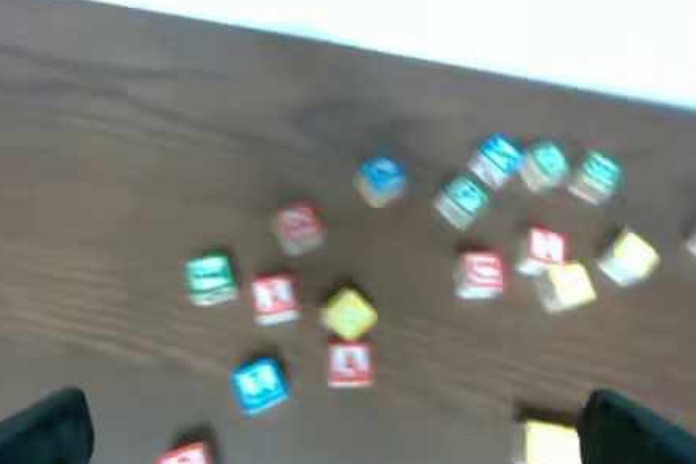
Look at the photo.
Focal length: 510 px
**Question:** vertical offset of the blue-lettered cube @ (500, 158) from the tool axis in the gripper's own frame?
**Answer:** The up/down move of the end effector in its own frame that lines it up with the blue-lettered cube @ (500, 158) is 64 millimetres down.

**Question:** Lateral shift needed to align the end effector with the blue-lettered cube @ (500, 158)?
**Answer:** I'd say 152 millimetres to the right.

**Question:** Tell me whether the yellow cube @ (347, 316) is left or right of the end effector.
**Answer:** The yellow cube @ (347, 316)? right.

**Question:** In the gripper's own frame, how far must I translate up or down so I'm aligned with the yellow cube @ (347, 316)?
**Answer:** The gripper's vertical error to the yellow cube @ (347, 316), expressed in its own frame, is 154 millimetres down.

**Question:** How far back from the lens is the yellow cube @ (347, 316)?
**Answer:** The camera is 392 millimetres from the yellow cube @ (347, 316).

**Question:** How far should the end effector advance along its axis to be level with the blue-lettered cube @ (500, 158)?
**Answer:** The blue-lettered cube @ (500, 158): 373 millimetres.

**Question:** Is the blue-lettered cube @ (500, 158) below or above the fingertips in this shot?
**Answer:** The blue-lettered cube @ (500, 158) appears above the fingertips in the shot.

